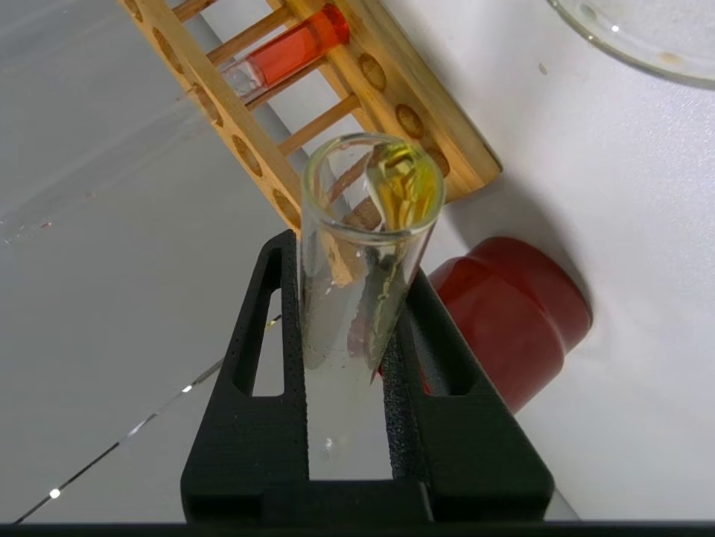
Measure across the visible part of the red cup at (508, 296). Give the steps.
Actual size ≈ 7.0 cm
Edges: (476, 246), (558, 371)
Size in the image = √((558 - 476)² + (371 - 246)²) = 149 px
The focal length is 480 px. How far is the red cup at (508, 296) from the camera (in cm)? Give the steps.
Depth = focal length × actual size / size in the image = 480 × 7.0 / 149 = 22.6 cm
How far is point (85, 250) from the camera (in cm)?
40.7
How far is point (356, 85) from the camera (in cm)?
24.7
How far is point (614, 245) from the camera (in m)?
0.19
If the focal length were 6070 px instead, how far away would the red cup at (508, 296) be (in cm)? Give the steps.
Depth = focal length × actual size / size in the image = 6070 × 7.0 / 149 = 285.2 cm
